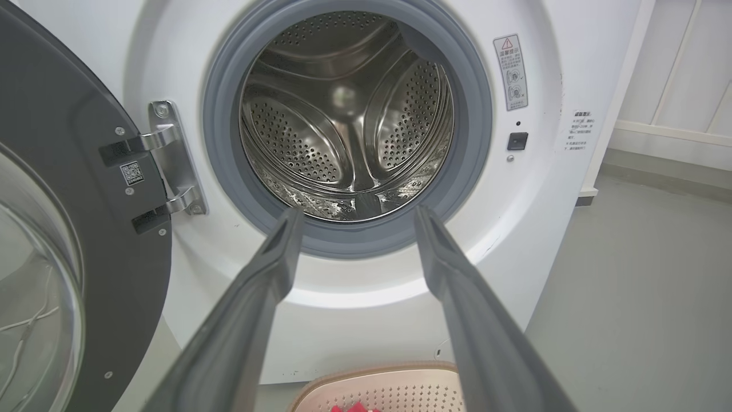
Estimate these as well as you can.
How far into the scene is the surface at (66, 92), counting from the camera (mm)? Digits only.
214
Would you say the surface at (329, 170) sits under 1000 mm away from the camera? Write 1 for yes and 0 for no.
1
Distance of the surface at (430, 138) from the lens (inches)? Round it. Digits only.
29
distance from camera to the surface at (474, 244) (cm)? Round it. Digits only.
42
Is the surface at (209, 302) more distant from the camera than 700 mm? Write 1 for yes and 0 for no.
0
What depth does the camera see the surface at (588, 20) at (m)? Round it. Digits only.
0.27
